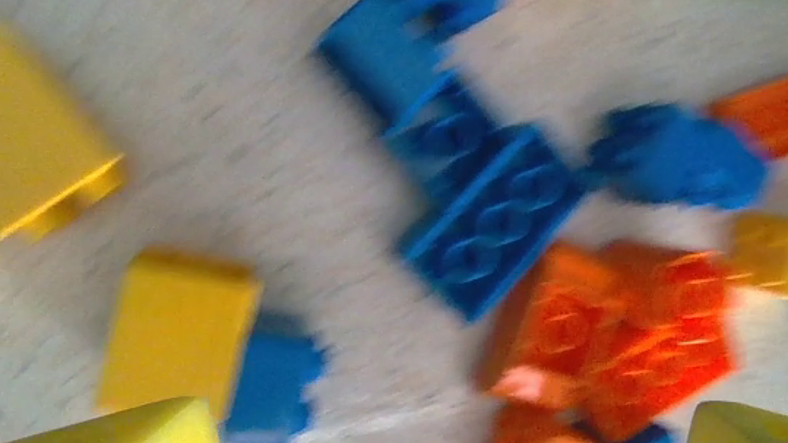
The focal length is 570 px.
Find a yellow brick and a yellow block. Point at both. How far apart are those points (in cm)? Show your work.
Yellow brick: at (184, 315), depth ≈ 14.6 cm
Yellow block: at (44, 165), depth ≈ 13.1 cm
Offset in the image plane ≈ 4.5 cm
Depth offset = 14.6 - 13.1 = 1.5 cm
Total distance = √(offset in the image plane² + depth offset²) = √(4.5² + 1.5²) = 4.7 cm
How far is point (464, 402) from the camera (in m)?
0.21
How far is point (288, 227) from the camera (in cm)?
18.3
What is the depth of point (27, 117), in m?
0.13
